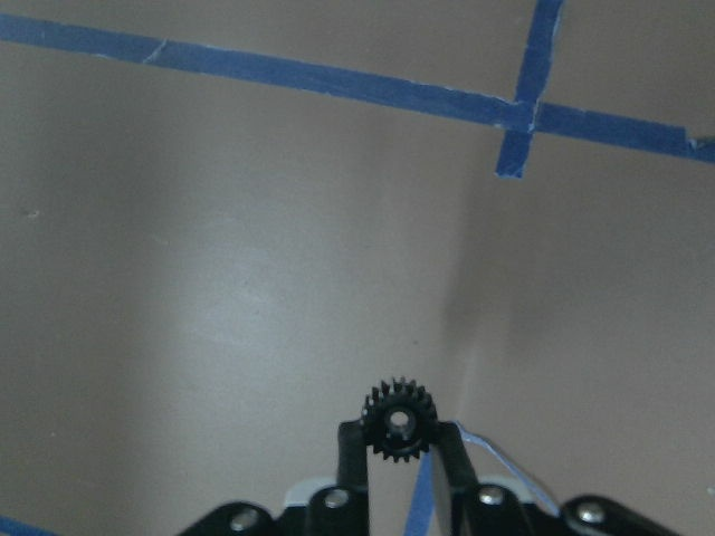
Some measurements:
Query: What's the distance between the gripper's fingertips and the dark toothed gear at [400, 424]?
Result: 11 mm in a straight line.
